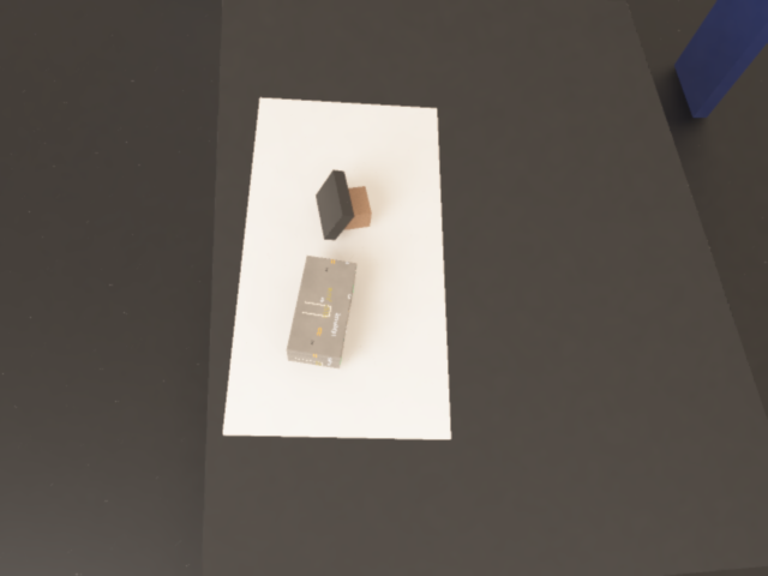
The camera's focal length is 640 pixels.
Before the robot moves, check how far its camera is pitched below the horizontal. Around 64°
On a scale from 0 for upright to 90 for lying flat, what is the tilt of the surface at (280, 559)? Around 90°
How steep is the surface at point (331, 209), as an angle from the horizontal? Around 66°
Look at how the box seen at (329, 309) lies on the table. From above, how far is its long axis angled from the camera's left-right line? Around 82°
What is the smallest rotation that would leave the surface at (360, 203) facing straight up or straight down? Around 0°
